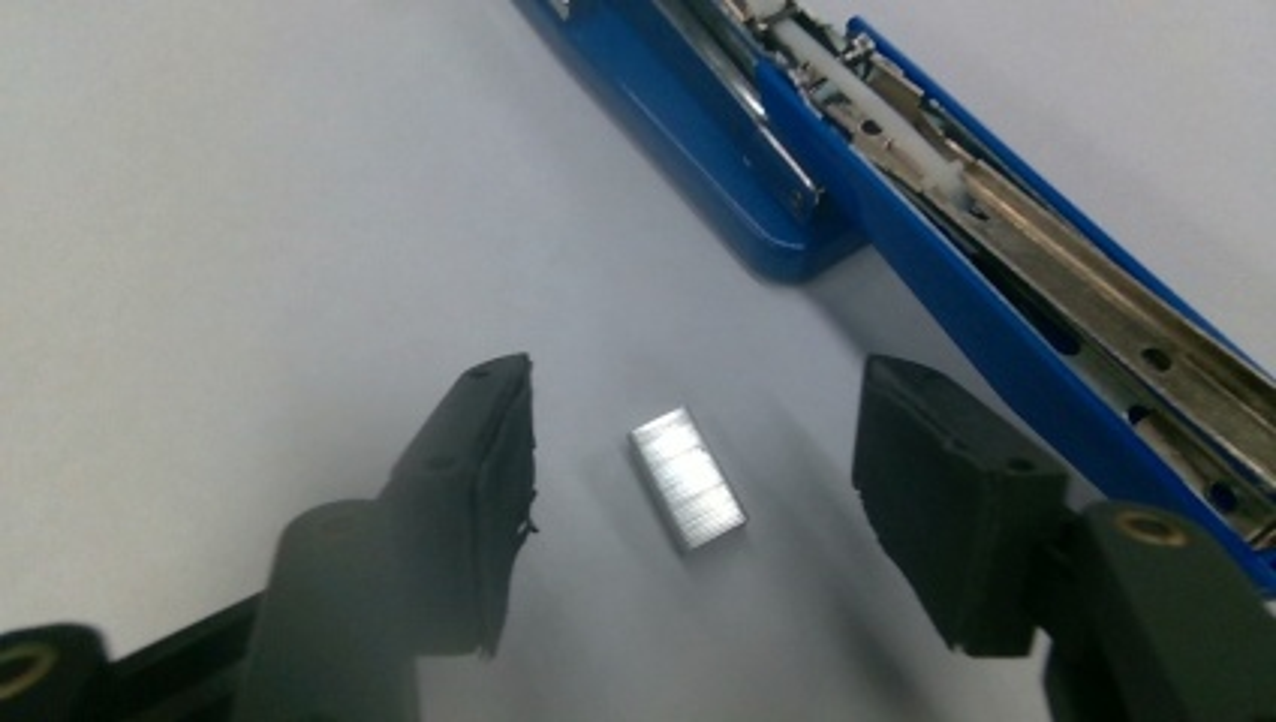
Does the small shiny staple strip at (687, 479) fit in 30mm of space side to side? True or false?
true
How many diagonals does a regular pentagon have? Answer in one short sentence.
A regular pentagon has five diagonals.
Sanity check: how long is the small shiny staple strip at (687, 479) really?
around 24mm
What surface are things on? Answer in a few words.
A plain, whitish surface
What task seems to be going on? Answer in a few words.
Loading staples into a stapler
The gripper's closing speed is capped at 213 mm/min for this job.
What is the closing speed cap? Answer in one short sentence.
The closing speed is capped at 213 mm/min.
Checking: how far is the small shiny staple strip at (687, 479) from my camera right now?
around 120mm
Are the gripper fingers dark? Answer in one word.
Yes
